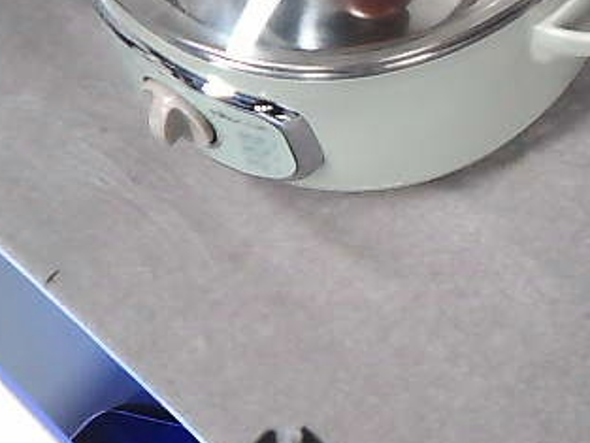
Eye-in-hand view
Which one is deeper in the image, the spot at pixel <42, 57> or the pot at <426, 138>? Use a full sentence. Of the pot at <426, 138> and the spot at pixel <42, 57>, the more remote from the camera is the spot at pixel <42, 57>.
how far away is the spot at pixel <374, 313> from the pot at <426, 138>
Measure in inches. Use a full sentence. As the crow flies, the pot at <426, 138> to the spot at pixel <374, 313> is 3.9 in.
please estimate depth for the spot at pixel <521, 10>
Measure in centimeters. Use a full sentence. From the viewpoint of this photo, the spot at pixel <521, 10> is 31.7 cm away.
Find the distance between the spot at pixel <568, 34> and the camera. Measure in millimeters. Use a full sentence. The estimated depth of the spot at pixel <568, 34> from the camera is 326 mm.
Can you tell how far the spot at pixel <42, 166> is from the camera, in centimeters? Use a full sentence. In this image, the depth of the spot at pixel <42, 166> is roughly 48.1 cm.
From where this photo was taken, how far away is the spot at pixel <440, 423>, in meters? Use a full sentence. The spot at pixel <440, 423> has a depth from the camera of 0.403 m.
